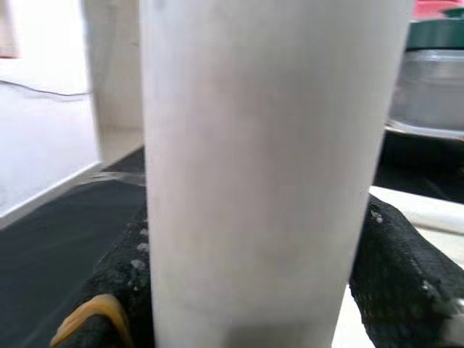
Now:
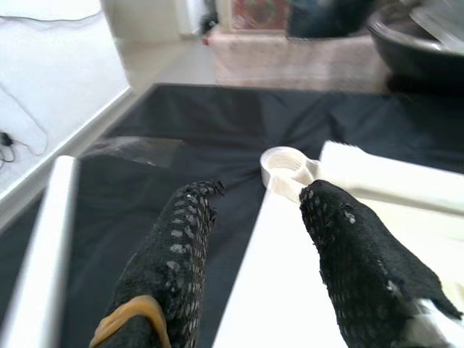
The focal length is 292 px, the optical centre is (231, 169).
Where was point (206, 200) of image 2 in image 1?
on the gripper
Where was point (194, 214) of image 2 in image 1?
on the gripper
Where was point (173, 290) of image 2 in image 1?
on the gripper
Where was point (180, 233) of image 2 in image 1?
on the gripper
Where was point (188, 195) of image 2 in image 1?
on the gripper
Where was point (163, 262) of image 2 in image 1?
on the gripper
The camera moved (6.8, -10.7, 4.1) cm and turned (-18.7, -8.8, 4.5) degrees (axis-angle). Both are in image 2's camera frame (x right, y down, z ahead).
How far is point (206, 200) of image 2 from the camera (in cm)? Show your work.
In image 1: it moves with the camera, so can't triangulate
Estimated depth ≈ 8.6 cm
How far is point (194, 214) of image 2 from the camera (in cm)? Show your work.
In image 1: it moves with the camera, so can't triangulate
Estimated depth ≈ 7.7 cm
